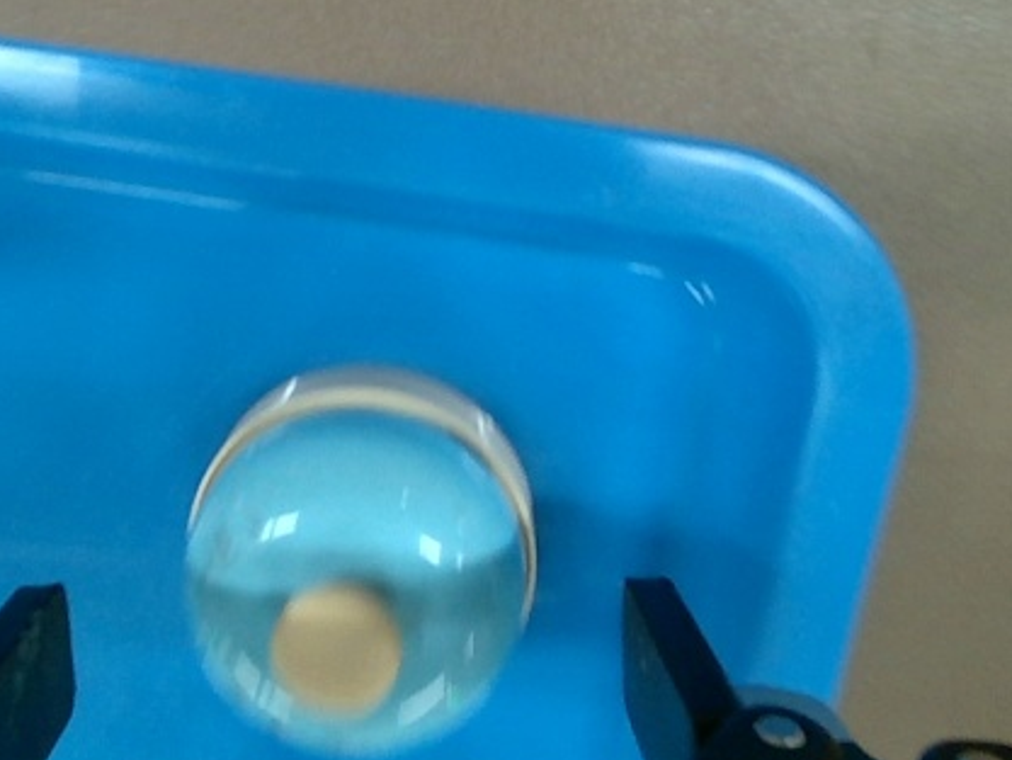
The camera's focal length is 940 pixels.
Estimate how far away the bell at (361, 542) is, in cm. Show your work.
True span ≈ 6.6 cm
Endpoints: (361, 367), (361, 756)
Span in the image = 756 - 367 = 389 px
Depth = focal length · true span / span in the image = 940 · 6.6 / 389 = 15.9 cm
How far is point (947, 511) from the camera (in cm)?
17.4
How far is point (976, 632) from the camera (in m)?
0.178
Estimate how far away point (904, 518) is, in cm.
17.5
